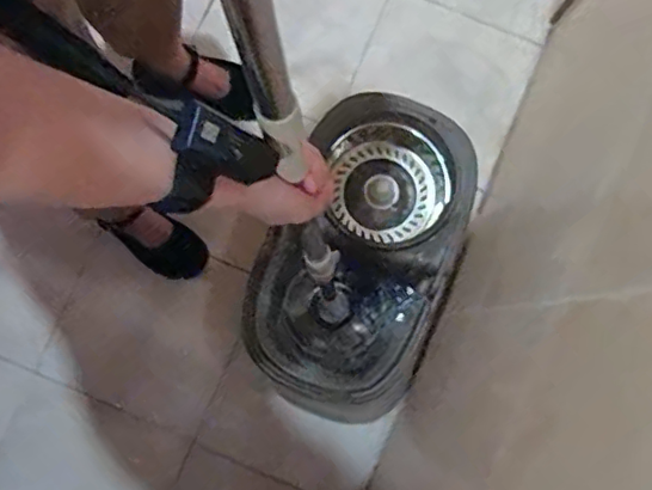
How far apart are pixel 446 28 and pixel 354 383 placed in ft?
2.295

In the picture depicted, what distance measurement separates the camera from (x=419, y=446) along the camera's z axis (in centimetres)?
114.6

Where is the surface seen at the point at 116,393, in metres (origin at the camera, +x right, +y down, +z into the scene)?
(-0.364, 0.258, 1.179)

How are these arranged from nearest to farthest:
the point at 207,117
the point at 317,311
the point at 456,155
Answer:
the point at 207,117
the point at 456,155
the point at 317,311

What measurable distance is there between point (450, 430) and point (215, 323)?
17.45 inches

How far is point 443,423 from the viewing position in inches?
44.93

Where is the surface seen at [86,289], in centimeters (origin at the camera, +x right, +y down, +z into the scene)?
(-41.7, 7.8, 118.4)

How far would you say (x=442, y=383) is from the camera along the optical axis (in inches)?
45.81

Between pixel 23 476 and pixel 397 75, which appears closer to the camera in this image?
pixel 23 476

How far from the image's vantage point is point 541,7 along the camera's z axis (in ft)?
4.249

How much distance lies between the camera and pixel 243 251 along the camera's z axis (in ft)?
3.865

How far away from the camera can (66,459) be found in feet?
3.770

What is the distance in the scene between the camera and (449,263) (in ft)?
3.311

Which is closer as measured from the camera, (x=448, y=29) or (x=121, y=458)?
(x=121, y=458)

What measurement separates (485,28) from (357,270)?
1.809 ft

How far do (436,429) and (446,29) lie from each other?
746mm

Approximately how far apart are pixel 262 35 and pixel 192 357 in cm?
93.6

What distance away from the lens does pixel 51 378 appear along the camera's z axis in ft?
3.870

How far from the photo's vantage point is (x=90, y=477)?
44.98 inches

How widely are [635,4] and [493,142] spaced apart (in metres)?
0.366

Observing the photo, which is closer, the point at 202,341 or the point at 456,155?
the point at 456,155

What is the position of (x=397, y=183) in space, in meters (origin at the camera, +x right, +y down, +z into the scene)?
(0.116, -0.100, 1.107)

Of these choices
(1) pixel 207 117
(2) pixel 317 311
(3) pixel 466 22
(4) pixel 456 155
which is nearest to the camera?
(1) pixel 207 117
